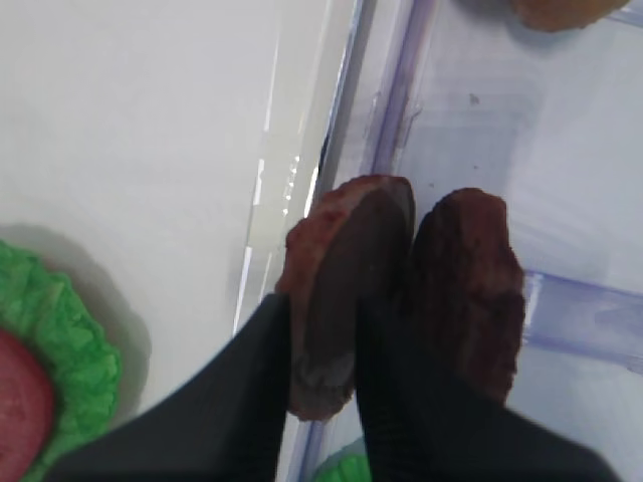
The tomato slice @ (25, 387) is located 14.1 cm from the end effector's fingertips.
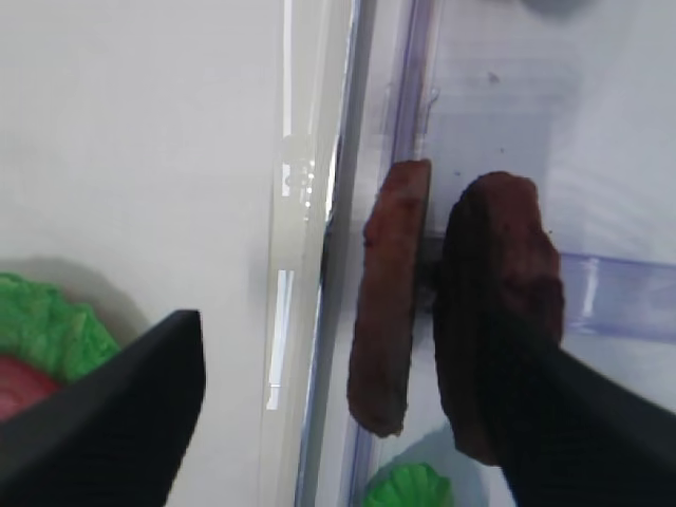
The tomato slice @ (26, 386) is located 14.2 cm from the end effector's fingertips.
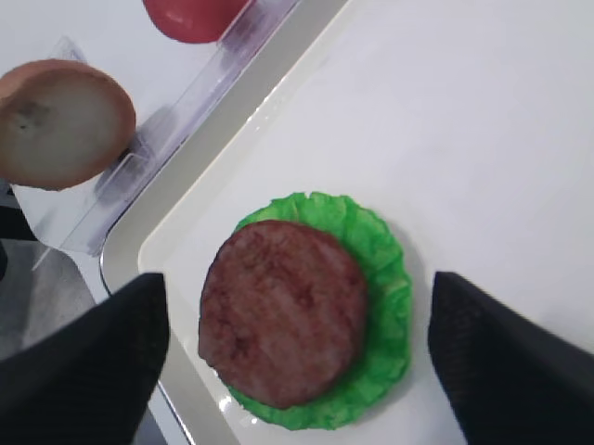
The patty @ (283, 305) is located 9.1 cm from the end effector's fingertips.
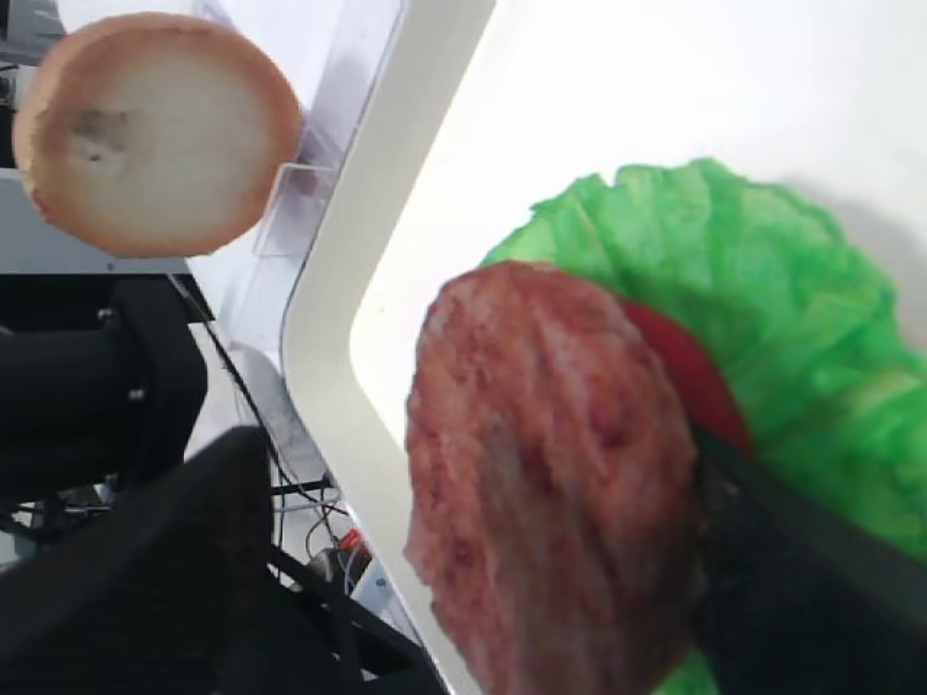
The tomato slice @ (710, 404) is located 4.7 cm from the end effector's fingertips.
